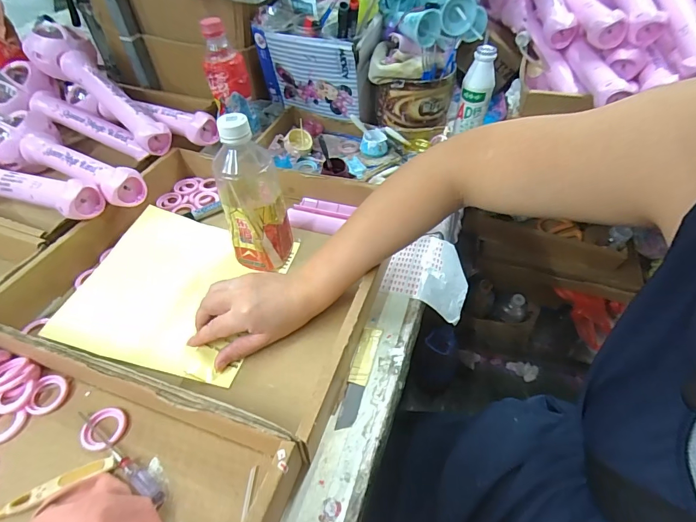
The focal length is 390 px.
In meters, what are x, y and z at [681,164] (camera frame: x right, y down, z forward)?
(0.175, -0.051, 0.204)

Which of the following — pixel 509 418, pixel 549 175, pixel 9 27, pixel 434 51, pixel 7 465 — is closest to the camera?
pixel 549 175

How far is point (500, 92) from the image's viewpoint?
0.771 meters

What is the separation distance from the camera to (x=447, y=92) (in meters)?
0.637

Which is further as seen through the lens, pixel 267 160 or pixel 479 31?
pixel 479 31

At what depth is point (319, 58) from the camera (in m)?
0.593

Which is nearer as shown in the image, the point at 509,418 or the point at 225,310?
the point at 225,310

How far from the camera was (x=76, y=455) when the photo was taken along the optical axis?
342mm

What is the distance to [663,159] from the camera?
21.1 centimetres

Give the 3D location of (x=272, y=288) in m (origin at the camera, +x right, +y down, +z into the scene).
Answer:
(-0.078, 0.029, 0.402)

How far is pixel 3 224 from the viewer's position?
48.4cm

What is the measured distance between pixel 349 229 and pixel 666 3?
0.597 meters

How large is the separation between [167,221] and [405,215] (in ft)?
1.090

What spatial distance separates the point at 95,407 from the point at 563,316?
116.3 cm

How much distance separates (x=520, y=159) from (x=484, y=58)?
1.286 feet

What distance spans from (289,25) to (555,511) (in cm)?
68.3

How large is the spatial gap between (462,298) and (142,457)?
387 millimetres

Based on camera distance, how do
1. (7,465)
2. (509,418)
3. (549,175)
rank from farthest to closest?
(509,418) → (7,465) → (549,175)

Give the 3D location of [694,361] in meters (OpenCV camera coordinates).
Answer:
(0.176, 0.051, 0.198)

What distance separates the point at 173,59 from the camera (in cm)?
69.1

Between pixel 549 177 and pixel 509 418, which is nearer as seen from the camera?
pixel 549 177

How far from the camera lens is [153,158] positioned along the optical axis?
0.588m

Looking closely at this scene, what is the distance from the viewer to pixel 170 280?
0.482 meters
